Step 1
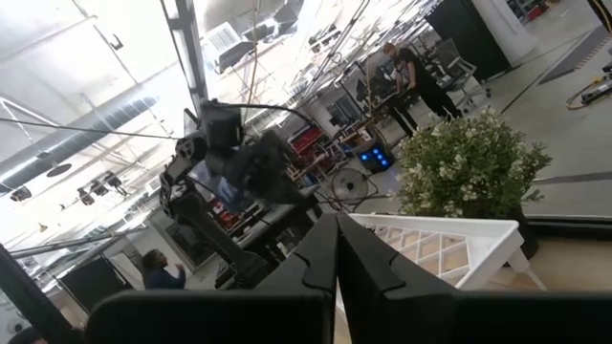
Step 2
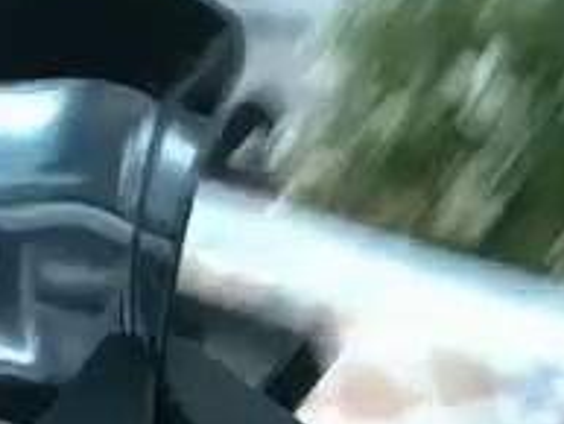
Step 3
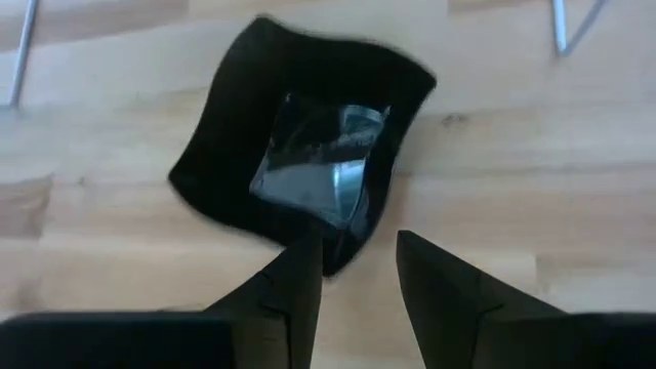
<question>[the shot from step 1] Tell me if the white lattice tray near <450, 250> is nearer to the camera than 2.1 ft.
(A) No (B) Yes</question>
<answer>(B)</answer>
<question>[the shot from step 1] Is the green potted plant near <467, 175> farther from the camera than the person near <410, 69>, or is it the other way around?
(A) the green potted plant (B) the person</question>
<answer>(B)</answer>
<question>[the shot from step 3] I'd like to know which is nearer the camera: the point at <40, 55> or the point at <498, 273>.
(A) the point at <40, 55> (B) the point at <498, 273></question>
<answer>(B)</answer>
